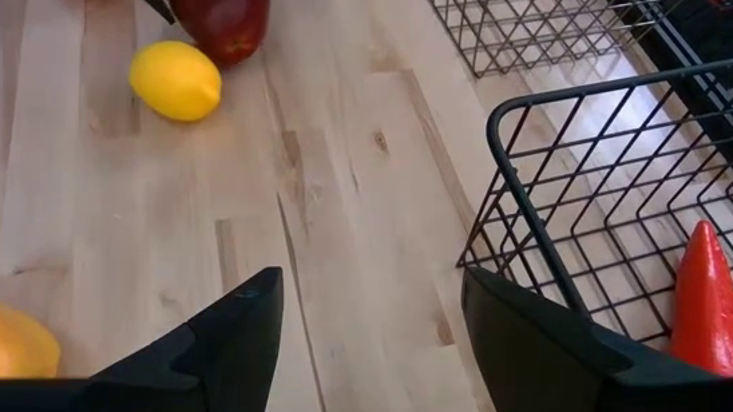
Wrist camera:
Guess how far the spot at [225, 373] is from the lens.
around 65 millimeters

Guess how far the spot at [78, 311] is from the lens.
around 244 millimeters

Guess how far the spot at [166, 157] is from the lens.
around 301 millimeters

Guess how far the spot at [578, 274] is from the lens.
around 299 millimeters

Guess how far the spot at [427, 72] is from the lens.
around 373 millimeters

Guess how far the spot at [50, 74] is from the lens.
around 322 millimeters

